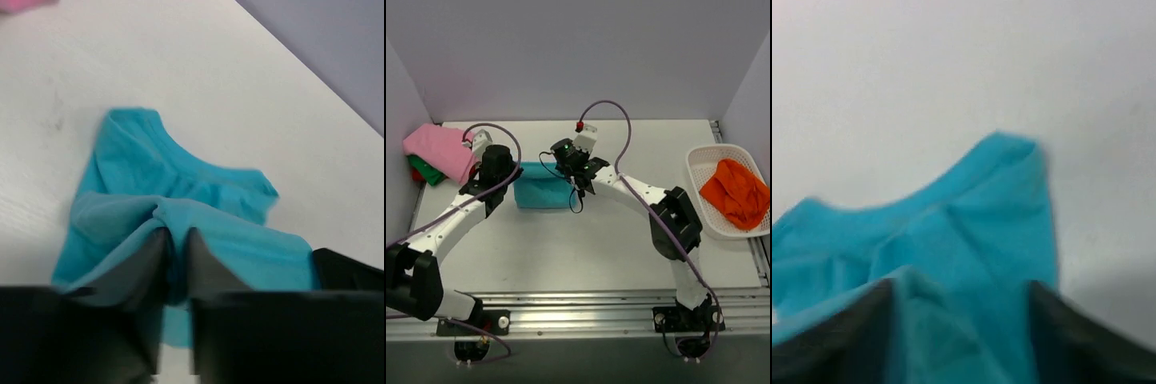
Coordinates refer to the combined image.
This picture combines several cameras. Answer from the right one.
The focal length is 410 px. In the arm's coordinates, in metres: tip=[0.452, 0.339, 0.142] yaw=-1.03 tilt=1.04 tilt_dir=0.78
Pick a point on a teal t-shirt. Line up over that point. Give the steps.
Teal t-shirt: at (974, 222)
Where the gripper would land: (1026, 282)
Gap right in the image: about -0.031 m
Gap up in the image: about 0.040 m
Image right, in the arm's axes = (cos(yaw), sin(yaw)) = (cos(-1.03), sin(-1.03)) = (0.515, -0.857)
Image up, in the arm's axes = (-sin(yaw), cos(yaw)) = (0.857, 0.515)
Move = gap right * image right + gap up * image up = -0.031 * (0.515, -0.857) + 0.040 * (0.857, 0.515) = (0.018, 0.047) m
New position = tip + move = (0.452, 0.339) + (0.018, 0.047) = (0.470, 0.386) m
Length of the move = sqrt(0.018^2 + 0.047^2) = 0.050 m
Lined up already (within 0.02 m)? 0.050 >= 0.02, so no
